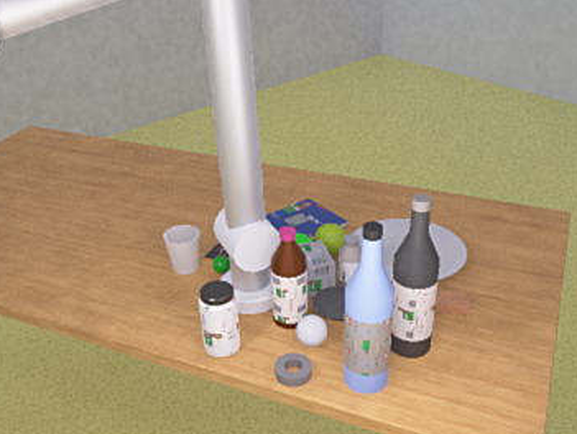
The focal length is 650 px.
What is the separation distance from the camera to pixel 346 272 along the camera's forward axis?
1.31 m

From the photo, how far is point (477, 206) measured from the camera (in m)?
1.61

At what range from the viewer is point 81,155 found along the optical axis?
1952 millimetres

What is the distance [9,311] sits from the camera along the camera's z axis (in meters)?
1.30

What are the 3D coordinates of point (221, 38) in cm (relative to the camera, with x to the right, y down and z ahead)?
(-10.6, -28.0, 101.6)

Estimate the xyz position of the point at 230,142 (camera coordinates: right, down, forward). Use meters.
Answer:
(-0.098, -0.128, 1.106)

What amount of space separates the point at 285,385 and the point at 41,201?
0.95 metres

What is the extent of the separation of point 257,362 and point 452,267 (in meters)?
0.48

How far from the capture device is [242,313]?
126.0 cm

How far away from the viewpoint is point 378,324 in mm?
1003

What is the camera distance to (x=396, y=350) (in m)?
1.15

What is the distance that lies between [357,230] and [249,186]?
419 mm

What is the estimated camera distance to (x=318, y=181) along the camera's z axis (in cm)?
175.5

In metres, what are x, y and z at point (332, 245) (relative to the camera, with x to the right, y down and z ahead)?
(0.097, 0.063, 1.406)

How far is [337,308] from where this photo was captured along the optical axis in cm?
126.8

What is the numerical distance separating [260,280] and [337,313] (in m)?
0.16

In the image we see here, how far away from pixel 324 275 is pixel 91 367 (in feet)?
4.33

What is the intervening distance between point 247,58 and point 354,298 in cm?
42.0
